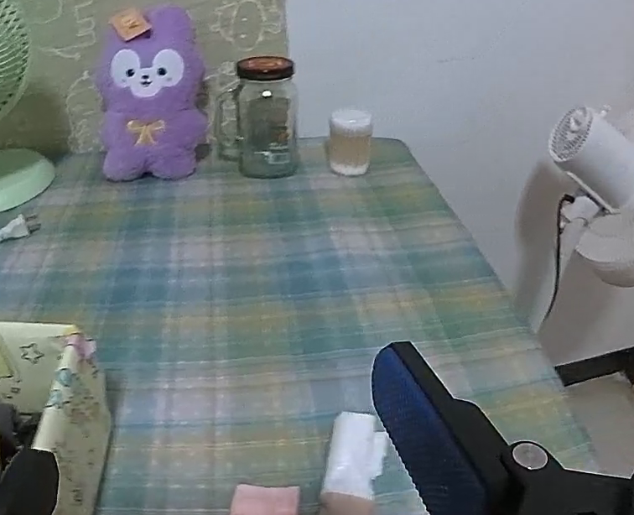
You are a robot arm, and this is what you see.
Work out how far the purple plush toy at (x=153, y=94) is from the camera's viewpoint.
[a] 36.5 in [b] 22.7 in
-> [b] 22.7 in
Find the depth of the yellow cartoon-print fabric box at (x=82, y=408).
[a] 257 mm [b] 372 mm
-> [a] 257 mm
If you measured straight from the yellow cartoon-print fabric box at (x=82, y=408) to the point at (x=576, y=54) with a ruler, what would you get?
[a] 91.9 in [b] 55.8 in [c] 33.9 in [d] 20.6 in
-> [c] 33.9 in
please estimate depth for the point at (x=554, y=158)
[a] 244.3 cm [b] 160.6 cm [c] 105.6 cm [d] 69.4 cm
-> [d] 69.4 cm
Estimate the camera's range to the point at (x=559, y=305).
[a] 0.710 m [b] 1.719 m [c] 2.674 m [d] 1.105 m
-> [d] 1.105 m
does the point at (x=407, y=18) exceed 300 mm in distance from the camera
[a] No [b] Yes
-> [b] Yes
